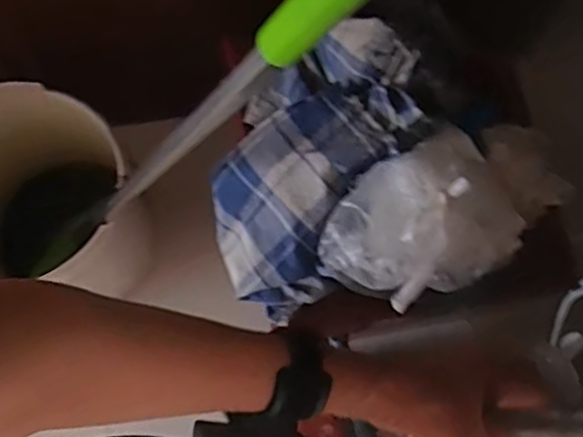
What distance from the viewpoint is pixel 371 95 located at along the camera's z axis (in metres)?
0.681

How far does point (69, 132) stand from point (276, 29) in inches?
31.88

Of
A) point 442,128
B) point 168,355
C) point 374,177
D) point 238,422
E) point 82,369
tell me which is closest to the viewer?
point 82,369

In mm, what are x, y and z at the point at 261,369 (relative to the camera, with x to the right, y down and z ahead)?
(-16, 83, 354)

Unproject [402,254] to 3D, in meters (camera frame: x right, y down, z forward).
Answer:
(0.107, 0.035, 0.626)

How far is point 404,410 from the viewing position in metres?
0.395

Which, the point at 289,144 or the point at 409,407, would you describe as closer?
the point at 409,407

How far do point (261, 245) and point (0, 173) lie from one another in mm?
601

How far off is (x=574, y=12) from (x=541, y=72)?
123 millimetres

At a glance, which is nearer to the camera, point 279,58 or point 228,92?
point 279,58

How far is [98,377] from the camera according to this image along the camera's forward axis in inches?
11.48

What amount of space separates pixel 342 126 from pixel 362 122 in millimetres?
21

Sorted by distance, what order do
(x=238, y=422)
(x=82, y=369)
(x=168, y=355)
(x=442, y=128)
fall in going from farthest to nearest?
(x=442, y=128) → (x=238, y=422) → (x=168, y=355) → (x=82, y=369)

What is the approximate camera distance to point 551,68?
131.0cm

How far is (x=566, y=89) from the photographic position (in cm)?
130.5

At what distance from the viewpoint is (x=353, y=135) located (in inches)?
26.78

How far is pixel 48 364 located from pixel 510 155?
0.596 m

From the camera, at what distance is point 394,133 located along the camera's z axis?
2.265 ft

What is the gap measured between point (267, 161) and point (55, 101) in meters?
0.447

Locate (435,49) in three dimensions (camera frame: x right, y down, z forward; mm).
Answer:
(154, -180, 691)

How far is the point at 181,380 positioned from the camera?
1.081 ft

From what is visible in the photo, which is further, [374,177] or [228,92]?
[374,177]

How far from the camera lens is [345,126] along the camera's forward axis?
68.3 cm
